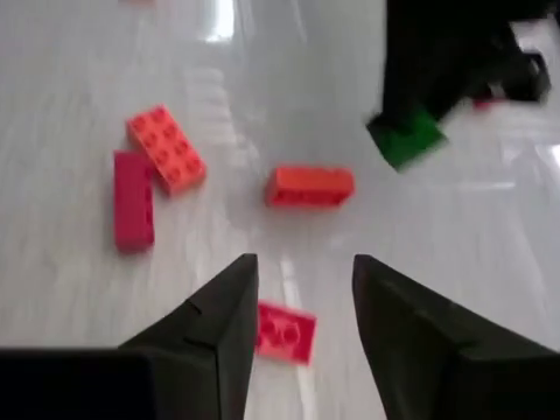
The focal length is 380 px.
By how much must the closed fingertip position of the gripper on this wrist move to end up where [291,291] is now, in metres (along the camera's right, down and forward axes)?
(0.001, 0.042, 0.173)

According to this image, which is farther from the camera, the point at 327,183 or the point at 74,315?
the point at 327,183

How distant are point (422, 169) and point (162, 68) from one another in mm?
258

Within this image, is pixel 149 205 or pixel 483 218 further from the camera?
pixel 483 218

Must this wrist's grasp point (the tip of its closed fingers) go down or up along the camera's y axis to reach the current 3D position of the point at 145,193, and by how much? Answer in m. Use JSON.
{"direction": "up", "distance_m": 0.029}

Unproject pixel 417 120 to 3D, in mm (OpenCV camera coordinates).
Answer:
(75, -49, 211)

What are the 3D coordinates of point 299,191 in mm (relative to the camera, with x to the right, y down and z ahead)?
(14, -14, 289)

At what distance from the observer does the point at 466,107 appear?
42.5cm

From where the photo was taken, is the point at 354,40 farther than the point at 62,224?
Yes

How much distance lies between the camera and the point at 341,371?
27.1cm

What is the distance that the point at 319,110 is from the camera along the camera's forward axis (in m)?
0.359

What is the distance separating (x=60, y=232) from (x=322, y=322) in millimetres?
194

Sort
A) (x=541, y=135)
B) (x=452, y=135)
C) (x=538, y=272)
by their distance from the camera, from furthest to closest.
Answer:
1. (x=541, y=135)
2. (x=452, y=135)
3. (x=538, y=272)

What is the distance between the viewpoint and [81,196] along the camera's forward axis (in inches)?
10.26

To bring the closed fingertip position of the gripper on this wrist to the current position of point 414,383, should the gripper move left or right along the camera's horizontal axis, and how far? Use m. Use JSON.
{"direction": "right", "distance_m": 0.019}

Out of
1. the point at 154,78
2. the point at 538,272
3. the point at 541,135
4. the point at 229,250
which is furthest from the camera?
the point at 541,135

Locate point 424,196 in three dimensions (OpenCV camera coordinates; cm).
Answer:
(13.4, -1.3, 35.7)

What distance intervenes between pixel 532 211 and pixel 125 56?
42.0cm

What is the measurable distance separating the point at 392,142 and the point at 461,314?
0.516ft

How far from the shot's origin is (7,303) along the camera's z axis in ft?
0.732

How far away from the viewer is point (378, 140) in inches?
8.62

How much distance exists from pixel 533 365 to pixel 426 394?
0.028 m

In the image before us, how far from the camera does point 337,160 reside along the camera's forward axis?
0.343m

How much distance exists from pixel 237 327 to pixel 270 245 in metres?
0.214

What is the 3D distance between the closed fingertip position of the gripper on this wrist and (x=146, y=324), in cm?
17.3

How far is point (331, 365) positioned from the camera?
0.888 ft

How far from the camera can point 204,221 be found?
28.2cm
